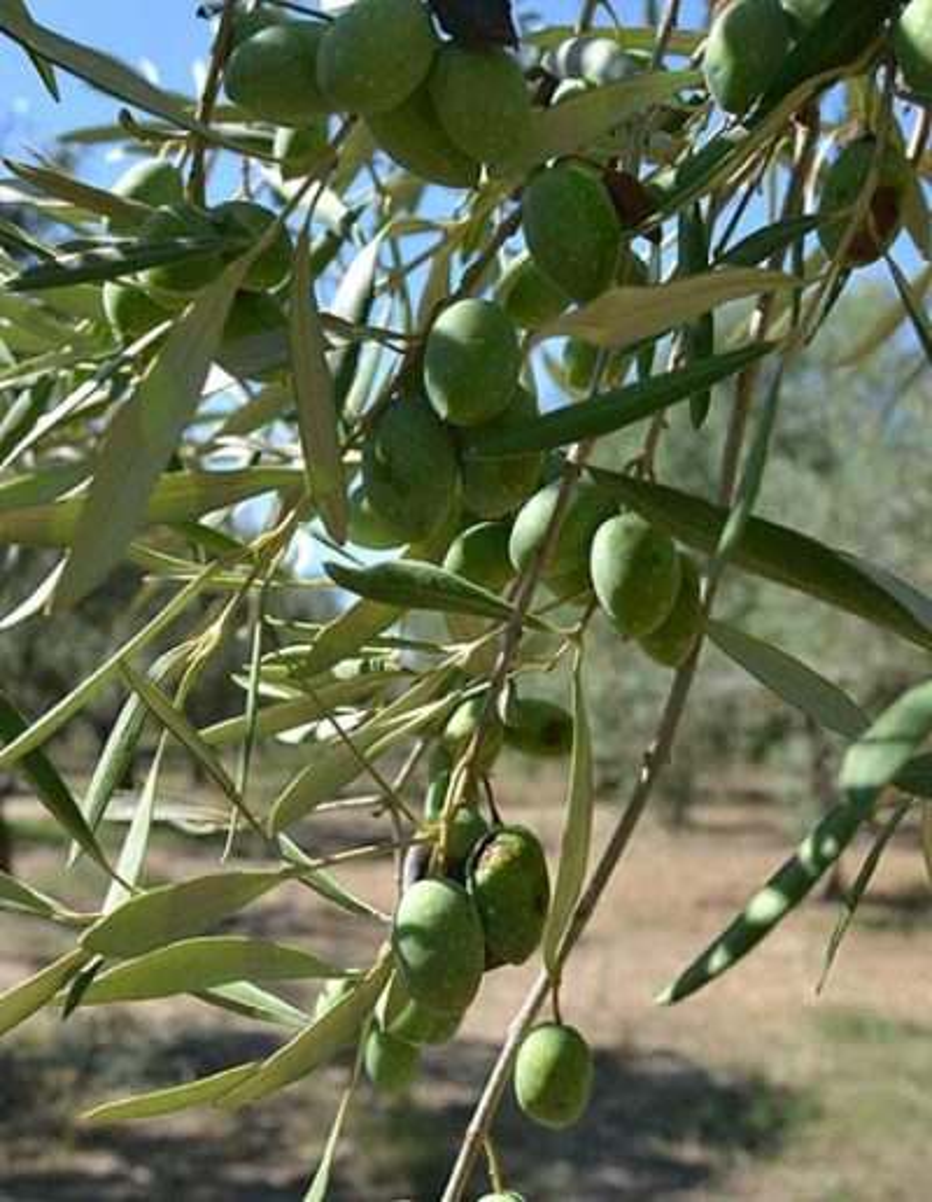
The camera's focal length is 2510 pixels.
- distance camera to the olive leaf seen at (147,441): 388 millimeters
- Euclidean the olive cluster seen at (476,923)–the unripe green olive seen at (411,469): 81 millimeters
- real distance the olive leaf seen at (147,441) to the surface at (478,916): 112 millimeters
